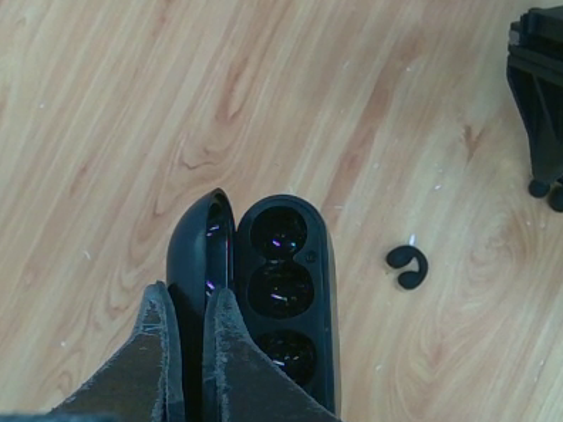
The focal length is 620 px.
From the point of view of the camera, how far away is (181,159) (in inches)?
17.00

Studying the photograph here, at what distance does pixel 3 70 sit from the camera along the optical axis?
47.0 centimetres

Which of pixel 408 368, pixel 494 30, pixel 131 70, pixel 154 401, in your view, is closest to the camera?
pixel 154 401

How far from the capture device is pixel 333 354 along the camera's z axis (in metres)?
0.151

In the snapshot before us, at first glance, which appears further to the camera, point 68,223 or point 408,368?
point 68,223

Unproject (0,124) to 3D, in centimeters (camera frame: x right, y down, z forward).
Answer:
(-22.0, -6.8, 45.8)

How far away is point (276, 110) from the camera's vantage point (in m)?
0.431

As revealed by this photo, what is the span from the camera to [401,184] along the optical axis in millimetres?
407

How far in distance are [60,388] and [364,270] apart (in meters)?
0.220

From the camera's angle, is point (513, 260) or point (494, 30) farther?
point (494, 30)

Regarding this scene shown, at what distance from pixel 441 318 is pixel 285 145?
5.90 inches

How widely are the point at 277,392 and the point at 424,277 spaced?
31.4cm

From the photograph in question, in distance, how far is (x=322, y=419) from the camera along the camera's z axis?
78 millimetres

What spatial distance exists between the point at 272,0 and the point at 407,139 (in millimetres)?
143

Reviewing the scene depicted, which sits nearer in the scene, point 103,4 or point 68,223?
point 68,223

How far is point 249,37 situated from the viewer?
17.58 inches

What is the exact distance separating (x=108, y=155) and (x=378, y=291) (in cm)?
21.3

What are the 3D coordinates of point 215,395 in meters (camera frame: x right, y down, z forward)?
(-0.009, 0.026, 0.084)

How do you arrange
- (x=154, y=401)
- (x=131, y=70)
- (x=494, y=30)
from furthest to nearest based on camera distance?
(x=131, y=70)
(x=494, y=30)
(x=154, y=401)

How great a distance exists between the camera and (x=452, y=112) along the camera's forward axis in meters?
0.414

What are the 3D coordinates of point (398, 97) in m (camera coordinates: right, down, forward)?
(0.076, -0.075, 0.421)

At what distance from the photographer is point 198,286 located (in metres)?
0.137

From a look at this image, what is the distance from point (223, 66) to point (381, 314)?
8.06 inches
